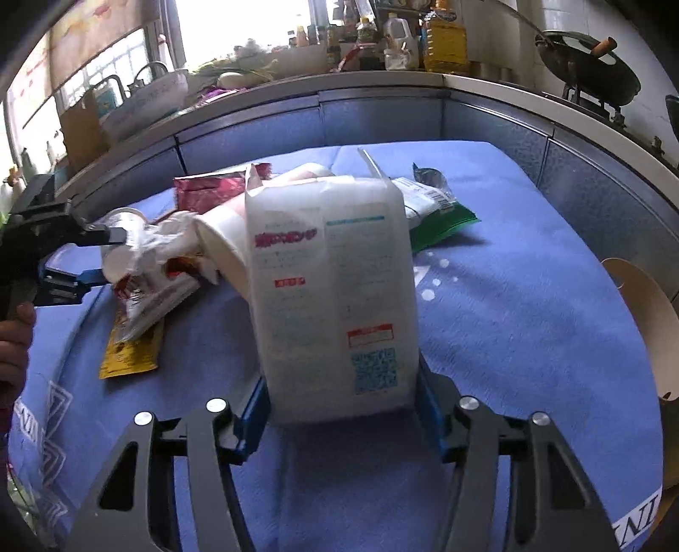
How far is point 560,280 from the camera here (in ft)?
0.465

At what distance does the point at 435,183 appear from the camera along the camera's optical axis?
19.6cm

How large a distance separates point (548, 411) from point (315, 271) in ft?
0.473

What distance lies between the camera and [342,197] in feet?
0.290

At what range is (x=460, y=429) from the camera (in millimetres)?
68

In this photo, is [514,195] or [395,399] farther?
[514,195]

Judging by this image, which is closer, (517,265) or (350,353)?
(350,353)

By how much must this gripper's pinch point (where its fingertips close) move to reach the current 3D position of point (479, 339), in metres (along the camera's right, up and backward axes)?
(0.078, 0.009, -0.004)

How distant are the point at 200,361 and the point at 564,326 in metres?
0.240

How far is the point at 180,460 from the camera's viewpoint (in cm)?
10.9

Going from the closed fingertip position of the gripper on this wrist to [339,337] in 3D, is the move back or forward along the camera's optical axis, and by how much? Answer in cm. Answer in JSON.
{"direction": "back", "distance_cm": 3.8}

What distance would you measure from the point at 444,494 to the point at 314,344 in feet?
0.317

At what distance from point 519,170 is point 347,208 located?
311 millimetres

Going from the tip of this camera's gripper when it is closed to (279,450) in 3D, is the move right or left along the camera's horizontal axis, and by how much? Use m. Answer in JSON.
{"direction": "left", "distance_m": 0.033}

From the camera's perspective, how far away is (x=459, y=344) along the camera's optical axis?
0.135 meters

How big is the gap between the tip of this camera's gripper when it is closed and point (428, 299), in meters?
0.066

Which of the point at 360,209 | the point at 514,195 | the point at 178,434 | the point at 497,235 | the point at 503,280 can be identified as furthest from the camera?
the point at 514,195

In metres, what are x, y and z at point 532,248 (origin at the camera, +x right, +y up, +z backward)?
(0.151, 0.033, -0.164)

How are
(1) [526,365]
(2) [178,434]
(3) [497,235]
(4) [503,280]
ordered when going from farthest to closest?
(3) [497,235]
(4) [503,280]
(1) [526,365]
(2) [178,434]

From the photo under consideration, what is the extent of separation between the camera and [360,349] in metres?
0.093

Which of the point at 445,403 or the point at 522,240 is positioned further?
the point at 522,240

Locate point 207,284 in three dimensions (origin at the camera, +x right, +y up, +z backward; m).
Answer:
(-0.109, 0.006, -0.195)

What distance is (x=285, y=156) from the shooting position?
0.346 metres

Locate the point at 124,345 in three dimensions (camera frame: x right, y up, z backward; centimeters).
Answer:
(-17.4, -4.3, -15.3)

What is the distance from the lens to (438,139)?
0.672 meters

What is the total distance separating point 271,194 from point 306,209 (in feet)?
0.046

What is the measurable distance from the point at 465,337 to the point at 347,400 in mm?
83
